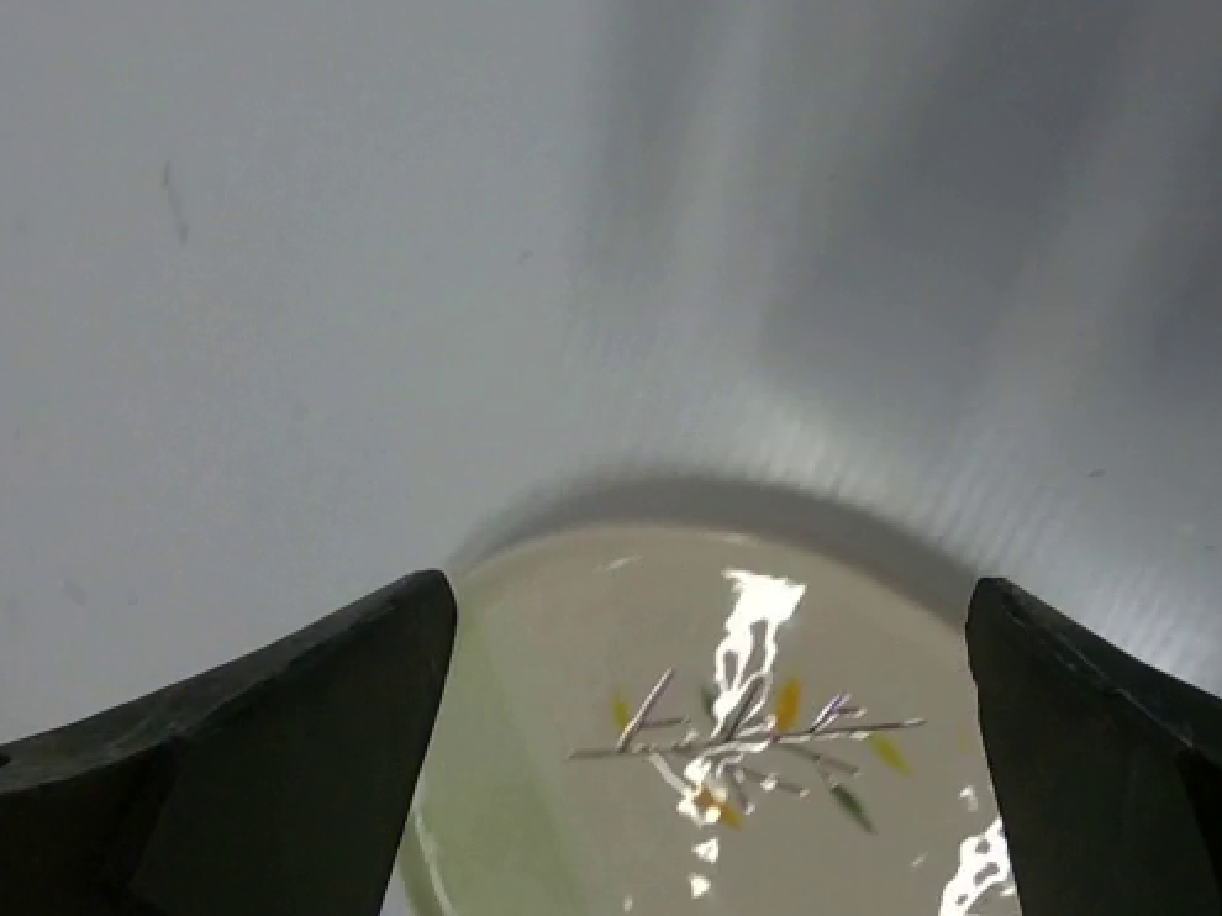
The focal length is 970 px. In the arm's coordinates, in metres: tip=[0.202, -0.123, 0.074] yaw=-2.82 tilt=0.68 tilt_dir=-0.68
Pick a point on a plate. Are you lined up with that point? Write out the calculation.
Plate: pixel (707, 845)
Spot straight below the gripper: (843, 477)
Gap right in the picture ≈ -0.034 m
Gap up in the picture ≈ -0.105 m
Picture right, in the arm's axes = (cos(yaw), sin(yaw)) = (cos(-2.82), sin(-2.82)) = (-0.949, -0.316)
Picture up, in the arm's axes = (-sin(yaw), cos(yaw)) = (0.316, -0.949)
Move = gap right · picture right + gap up · picture up = -0.034 · (-0.949, -0.316) + (-0.105) · (0.316, -0.949) = (-0.001, 0.110) m
New position = tip + move = (0.202, -0.123) + (-0.001, 0.110) = (0.201, -0.013) m
Length of the move = √((-0.001)² + 0.110²) = 0.110 m
Lined up (within 0.02 m)? 0.110 ≥ 0.02, so no
